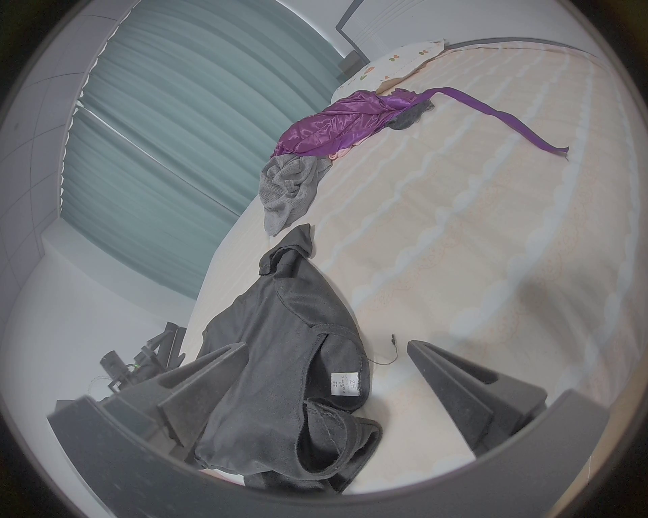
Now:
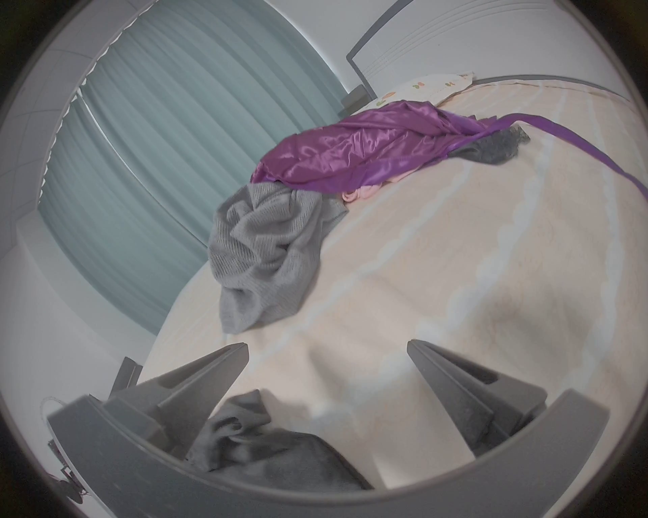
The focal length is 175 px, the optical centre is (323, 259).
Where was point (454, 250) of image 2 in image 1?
[363, 173]
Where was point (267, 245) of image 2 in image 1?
[290, 184]
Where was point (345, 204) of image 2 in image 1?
[331, 161]
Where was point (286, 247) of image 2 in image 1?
[299, 185]
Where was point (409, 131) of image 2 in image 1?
[363, 113]
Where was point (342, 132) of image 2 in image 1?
[325, 117]
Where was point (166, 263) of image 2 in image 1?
[197, 232]
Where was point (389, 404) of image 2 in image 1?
[333, 222]
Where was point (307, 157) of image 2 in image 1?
[306, 136]
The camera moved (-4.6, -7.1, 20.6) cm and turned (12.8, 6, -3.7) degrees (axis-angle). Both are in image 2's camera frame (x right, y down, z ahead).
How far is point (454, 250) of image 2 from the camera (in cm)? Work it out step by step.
Same point in image 1: (363, 173)
Lens distortion: too large to triangulate
Estimated depth ~ 10.5 cm
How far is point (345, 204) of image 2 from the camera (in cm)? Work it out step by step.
Same point in image 1: (331, 161)
Lens distortion: too large to triangulate
Estimated depth ~ 25.9 cm
